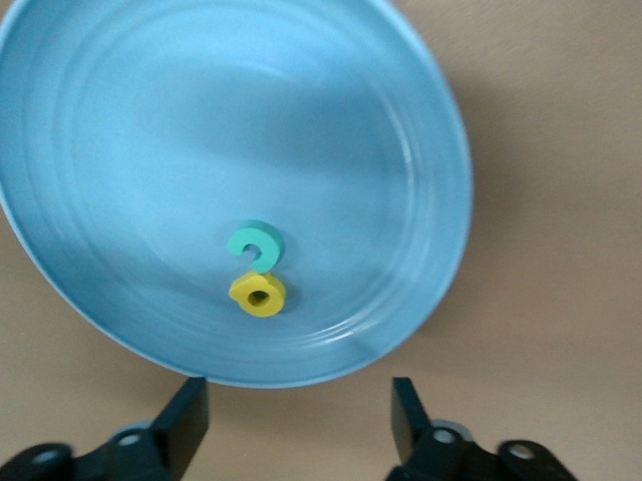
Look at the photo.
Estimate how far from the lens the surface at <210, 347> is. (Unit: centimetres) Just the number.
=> 21.1
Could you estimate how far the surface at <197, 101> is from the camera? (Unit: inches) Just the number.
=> 6.2
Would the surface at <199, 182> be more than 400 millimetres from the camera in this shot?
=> no
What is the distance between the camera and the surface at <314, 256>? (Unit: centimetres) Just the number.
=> 18.7
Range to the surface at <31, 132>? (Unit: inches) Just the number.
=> 6.3
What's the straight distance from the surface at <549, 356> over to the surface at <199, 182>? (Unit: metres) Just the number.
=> 0.204
